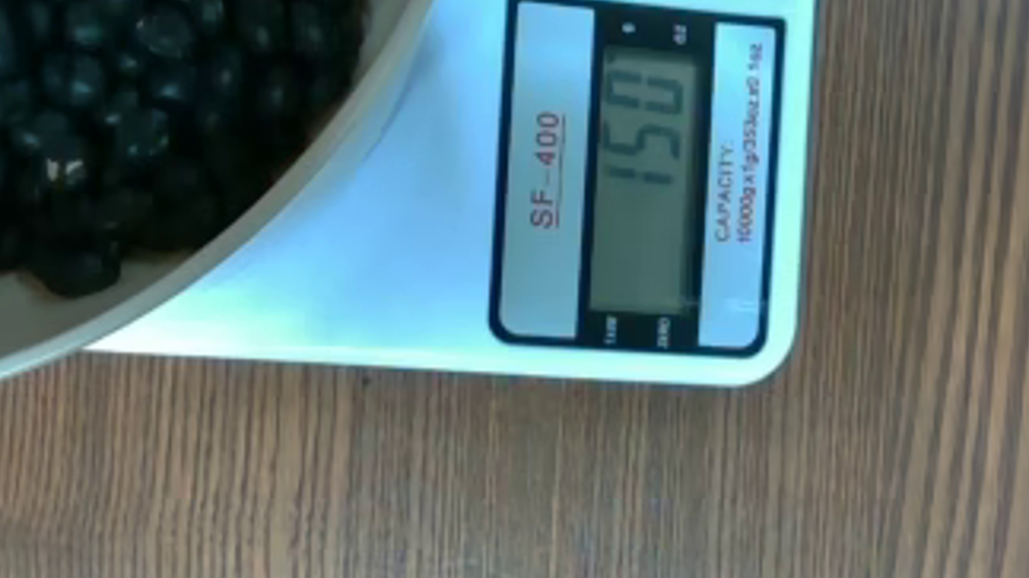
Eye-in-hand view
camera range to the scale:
199 mm
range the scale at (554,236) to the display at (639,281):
19 mm
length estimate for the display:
51 mm
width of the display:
19 mm
